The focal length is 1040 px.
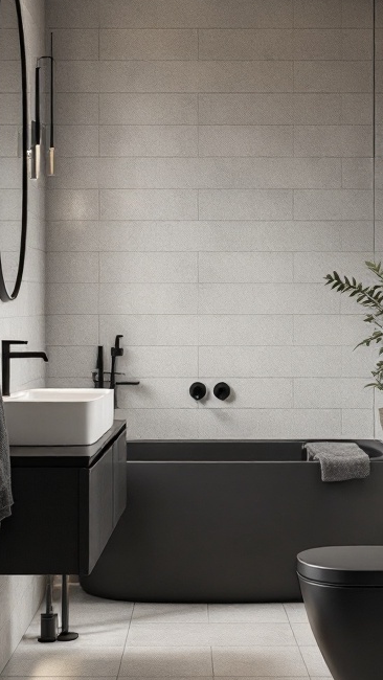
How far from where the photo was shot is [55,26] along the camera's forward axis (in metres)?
5.36

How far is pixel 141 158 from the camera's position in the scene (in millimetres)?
5387

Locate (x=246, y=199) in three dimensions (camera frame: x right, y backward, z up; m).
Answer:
(0.29, -5.39, 0.73)

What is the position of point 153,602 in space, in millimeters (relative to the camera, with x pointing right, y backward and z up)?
(-176, -4852, -1210)

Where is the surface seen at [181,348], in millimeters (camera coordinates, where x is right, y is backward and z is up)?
(-52, -5410, -46)

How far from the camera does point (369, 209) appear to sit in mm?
5385

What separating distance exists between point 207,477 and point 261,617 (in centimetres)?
66

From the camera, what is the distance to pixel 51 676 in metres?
3.98

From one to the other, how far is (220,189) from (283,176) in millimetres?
333

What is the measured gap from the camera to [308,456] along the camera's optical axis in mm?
5020

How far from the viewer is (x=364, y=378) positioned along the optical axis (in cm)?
540

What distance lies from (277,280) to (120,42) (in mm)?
1481

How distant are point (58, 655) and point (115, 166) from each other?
2469mm

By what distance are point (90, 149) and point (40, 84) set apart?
0.46m

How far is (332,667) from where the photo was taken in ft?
11.5

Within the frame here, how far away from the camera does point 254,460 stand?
526 centimetres

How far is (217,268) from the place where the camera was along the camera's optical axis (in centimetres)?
540

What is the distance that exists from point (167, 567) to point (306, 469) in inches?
30.5
